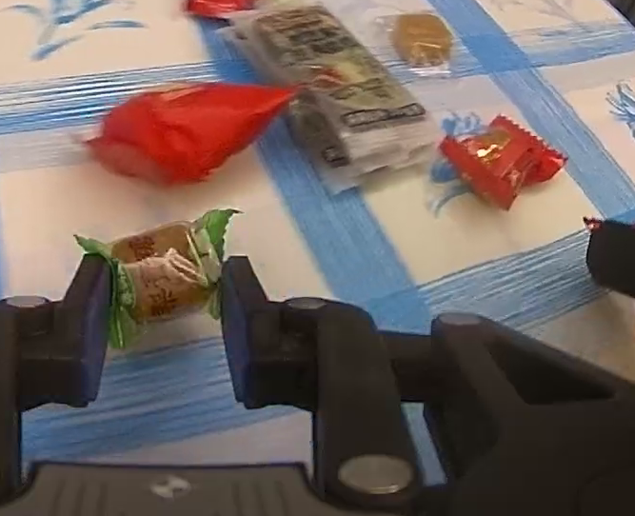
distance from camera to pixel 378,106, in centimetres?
23.3

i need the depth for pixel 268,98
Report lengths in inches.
8.2

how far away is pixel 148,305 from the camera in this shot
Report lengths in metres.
0.148

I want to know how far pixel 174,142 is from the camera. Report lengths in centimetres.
19.8

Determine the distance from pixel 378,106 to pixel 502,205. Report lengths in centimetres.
5.4

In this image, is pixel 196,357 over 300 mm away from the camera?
No

